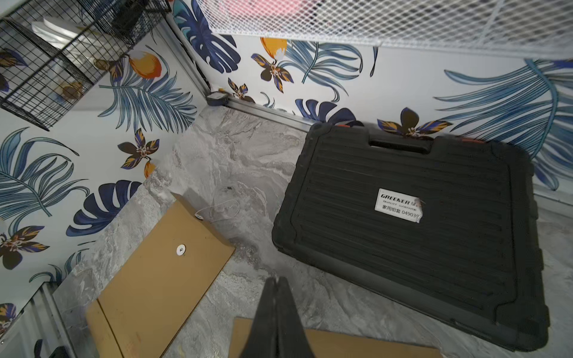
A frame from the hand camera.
Query: Checking: how far is pixel (352, 129) from my camera right now? [centimeters] Format: JSON
Result: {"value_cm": 43.0}
Query: Is pixel (163, 66) located more distant from the camera compared to pixel (398, 342)? Format: JSON
Result: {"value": true}
Query: Which lies at the greater depth: pixel (460, 249) or pixel (172, 186)? Format: JSON
Result: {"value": "pixel (172, 186)"}
Query: Depth to pixel (321, 293), please. [centimeters] Format: JSON
Result: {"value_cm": 37.6}
Query: Estimate the distance between the camera and pixel (160, 191). [centimeters] Format: JSON
Result: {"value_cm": 61.1}
Query: Pixel (160, 191) and pixel (460, 249): distance? [centimeters] Format: JSON
Result: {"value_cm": 70.3}
Query: Roughly how far is pixel (352, 129) from pixel (321, 293) in the actual scene? [centimeters] Format: JSON
Result: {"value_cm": 31.4}
